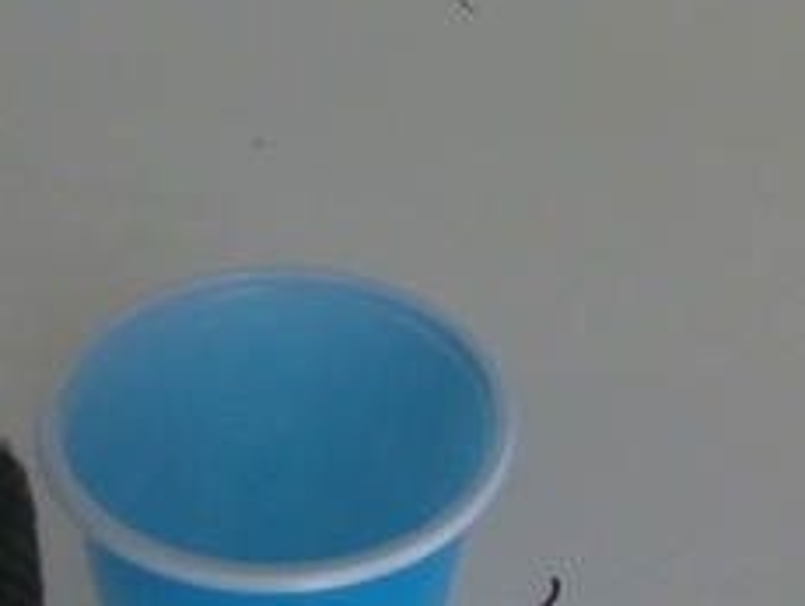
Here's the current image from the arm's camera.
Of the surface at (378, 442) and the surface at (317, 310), the surface at (378, 442) is lower.
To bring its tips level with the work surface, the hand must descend 148 mm.
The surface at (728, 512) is 0 mm above the work surface.
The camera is 237 mm above the work surface.
